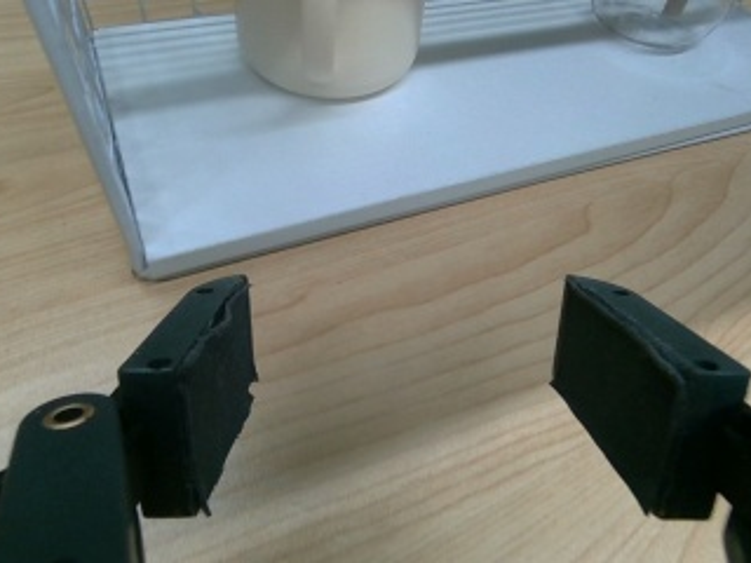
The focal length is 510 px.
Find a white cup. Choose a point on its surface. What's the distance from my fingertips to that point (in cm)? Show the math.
Where the fingertips would meet: pixel (398, 315), depth ≈ 11.4 cm
White cup: pixel (327, 48), depth ≈ 20.6 cm
Ahead = object depth − fingertip depth = 20.6 − 11.4 = 9.2 cm
Right of the fingertips ≈ -2.1 cm
Down from the fingertips ≈ -10.2 cm
Distance = √(ahead² + right² + down²) = √(9.2² + (-2.1)² + (-10.2)²) = 13.9 cm
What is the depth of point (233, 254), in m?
0.19
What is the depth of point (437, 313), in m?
0.19
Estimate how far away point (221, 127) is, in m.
0.21
